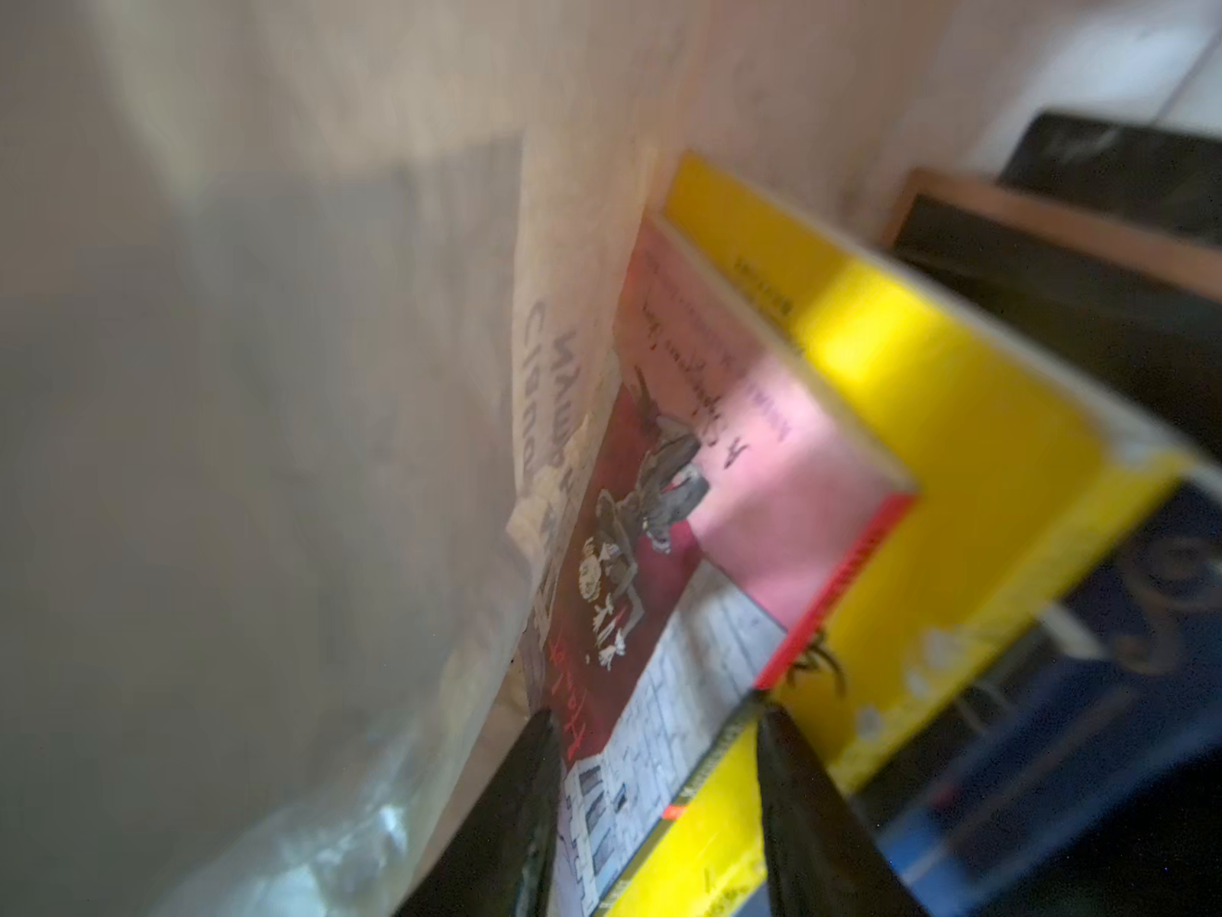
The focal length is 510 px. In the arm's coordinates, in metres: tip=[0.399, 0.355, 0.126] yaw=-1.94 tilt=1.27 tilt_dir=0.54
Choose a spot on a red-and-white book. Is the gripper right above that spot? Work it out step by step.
Red-and-white book: at (641, 634)
Going straight down, the gripper lands at: (728, 731)
Offset right in the picture: about -0.034 m
Offset up in the picture: about 0.013 m
Picture right, in the arm's axes = (cos(yaw), sin(yaw)) = (cos(-1.94), sin(-1.94)) = (-0.361, -0.933)
Picture up, in the arm's axes = (-sin(yaw), cos(yaw)) = (0.933, -0.361)
Move = offset right * picture right + offset up * picture up = -0.034 * (-0.361, -0.933) + 0.013 * (0.933, -0.361) = (0.024, 0.027) m
Goal = tip + move = (0.399, 0.355) + (0.024, 0.027) = (0.423, 0.382) m
Distance to move = sqrt(0.024^2 + 0.027^2) = 0.036 m
Lined up (within 0.02 m)? 0.036 >= 0.02, so no
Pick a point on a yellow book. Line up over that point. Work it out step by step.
Yellow book: at (958, 476)
Going straight down, the gripper lands at: (728, 731)
Offset right in the picture: about 0.047 m
Offset up in the picture: about 0.043 m
Picture right, in the arm's axes = (cos(yaw), sin(yaw)) = (cos(-1.94), sin(-1.94)) = (-0.361, -0.933)
Picture up, in the arm's axes = (-sin(yaw), cos(yaw)) = (0.933, -0.361)
Move = offset right * picture right + offset up * picture up = 0.047 * (-0.361, -0.933) + 0.043 * (0.933, -0.361) = (0.023, -0.059) m
Goal = tip + move = (0.399, 0.355) + (0.023, -0.059) = (0.422, 0.296) m
Distance to move = sqrt(0.023^2 + (-0.059)^2) = 0.063 m
Lined up already (within 0.02 m)? 0.063 >= 0.02, so no
